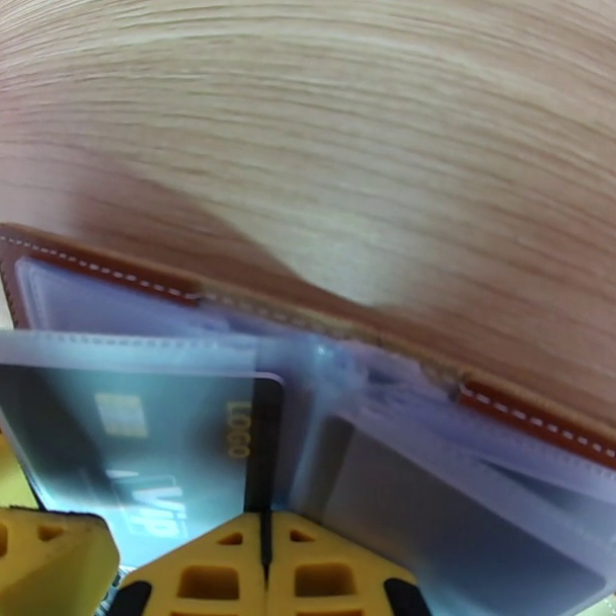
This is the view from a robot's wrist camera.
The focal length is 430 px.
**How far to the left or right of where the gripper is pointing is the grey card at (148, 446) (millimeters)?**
left by 24 millimeters

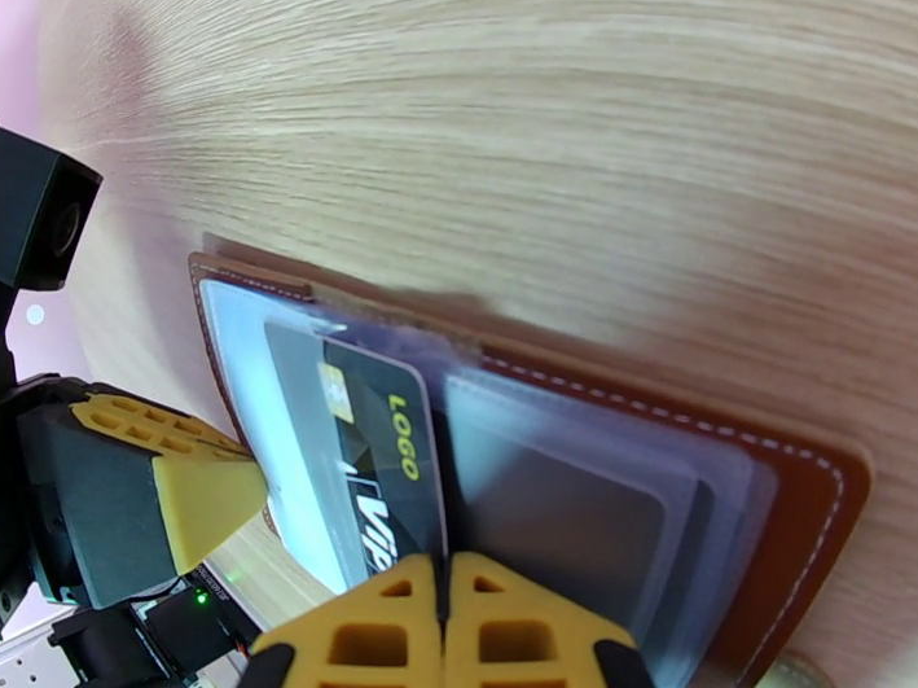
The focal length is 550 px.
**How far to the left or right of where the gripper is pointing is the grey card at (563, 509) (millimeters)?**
right by 17 millimeters

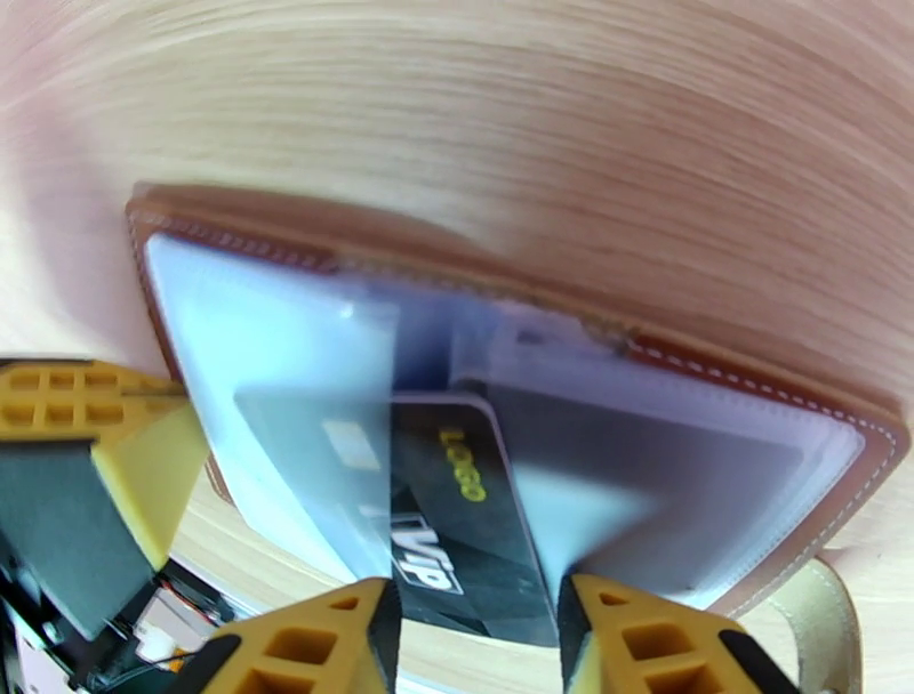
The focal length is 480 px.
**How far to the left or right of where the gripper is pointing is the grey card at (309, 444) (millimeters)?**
left by 34 millimeters

